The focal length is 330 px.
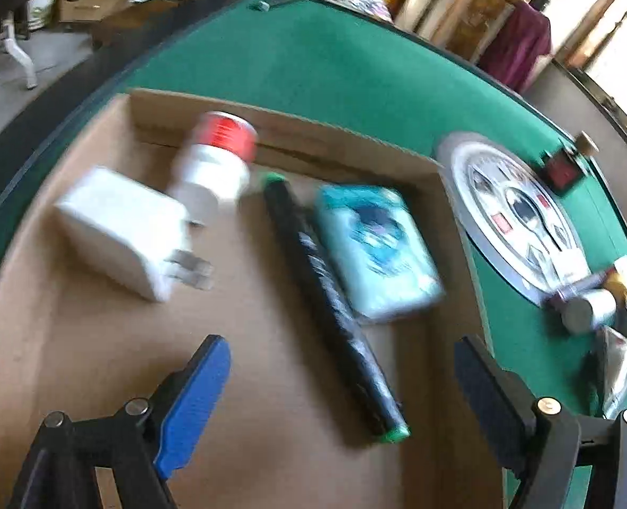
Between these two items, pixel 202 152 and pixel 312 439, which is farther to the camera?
pixel 202 152

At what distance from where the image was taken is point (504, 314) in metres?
0.198

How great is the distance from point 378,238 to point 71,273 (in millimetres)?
153

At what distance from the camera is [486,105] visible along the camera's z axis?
41.9 centimetres

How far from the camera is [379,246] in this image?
161 mm

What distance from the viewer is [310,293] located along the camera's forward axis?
5.64 inches

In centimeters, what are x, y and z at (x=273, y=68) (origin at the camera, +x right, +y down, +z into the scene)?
(-4.2, -17.6, 27.4)

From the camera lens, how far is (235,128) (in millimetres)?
160

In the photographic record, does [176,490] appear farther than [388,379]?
No

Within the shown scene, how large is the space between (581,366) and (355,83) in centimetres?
34.7

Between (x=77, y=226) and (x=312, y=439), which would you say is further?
(x=312, y=439)

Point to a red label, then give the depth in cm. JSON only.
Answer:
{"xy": [227, 136], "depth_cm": 15.5}

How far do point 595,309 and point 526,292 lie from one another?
0.069m

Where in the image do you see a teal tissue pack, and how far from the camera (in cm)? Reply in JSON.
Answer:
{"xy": [379, 246], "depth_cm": 16.1}

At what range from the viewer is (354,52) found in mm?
357

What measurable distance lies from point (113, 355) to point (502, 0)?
4.614 feet

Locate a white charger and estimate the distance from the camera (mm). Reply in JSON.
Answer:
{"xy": [124, 232], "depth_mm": 98}

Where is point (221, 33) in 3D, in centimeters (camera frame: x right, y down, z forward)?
(-10.8, -24.3, 29.2)

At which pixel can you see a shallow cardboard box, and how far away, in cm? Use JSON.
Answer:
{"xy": [291, 476], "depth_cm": 10.9}

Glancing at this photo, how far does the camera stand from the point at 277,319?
144 millimetres

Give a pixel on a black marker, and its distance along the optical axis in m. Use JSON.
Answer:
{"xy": [328, 301], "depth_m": 0.139}

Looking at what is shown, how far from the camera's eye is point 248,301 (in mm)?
144
